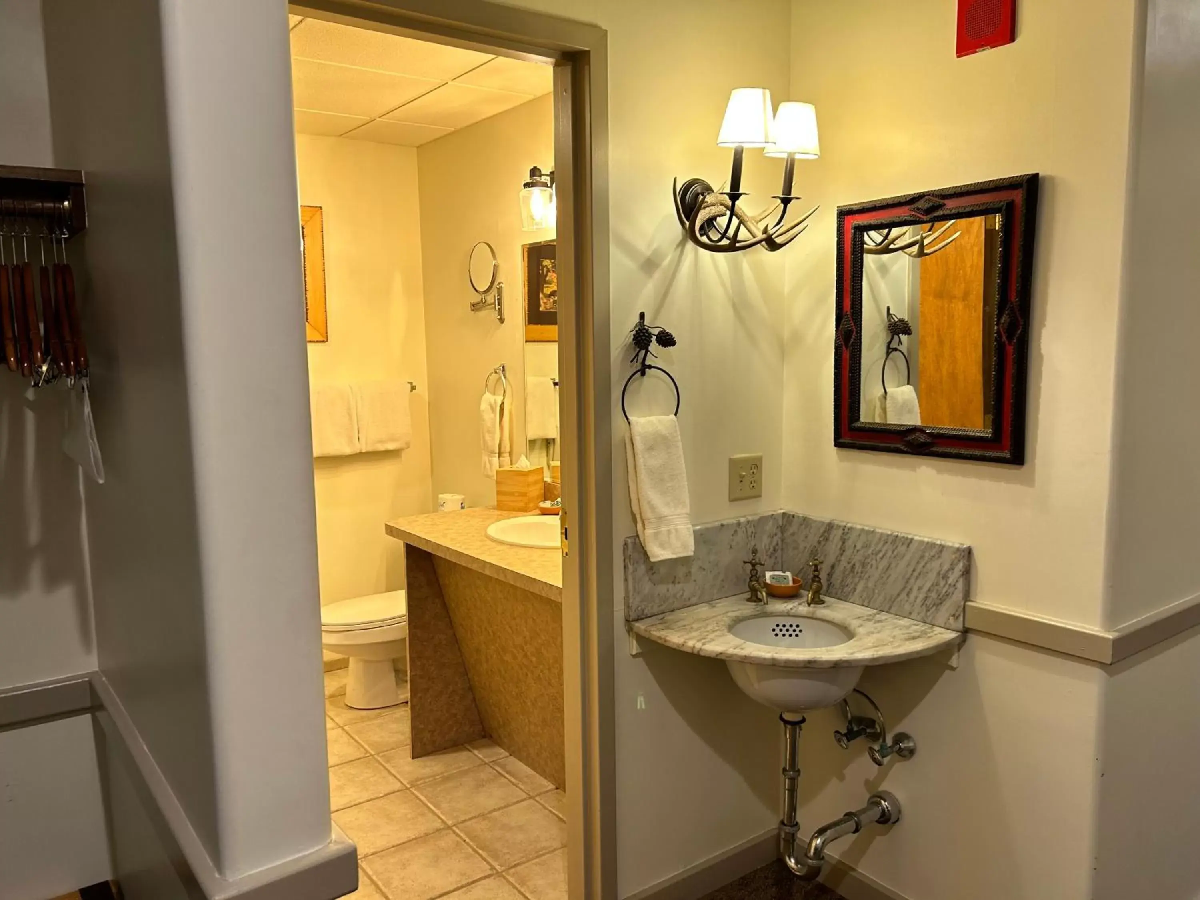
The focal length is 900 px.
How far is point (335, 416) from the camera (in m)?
3.932
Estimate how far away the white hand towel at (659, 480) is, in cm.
217.0
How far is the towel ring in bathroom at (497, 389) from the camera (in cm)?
370.7
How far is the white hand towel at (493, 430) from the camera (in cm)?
365.4
